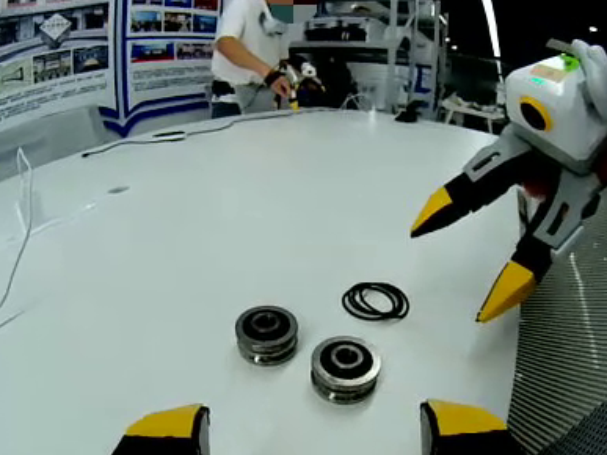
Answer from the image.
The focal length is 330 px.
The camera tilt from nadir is 64 deg.
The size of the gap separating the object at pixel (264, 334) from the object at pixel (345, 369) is 19 mm.
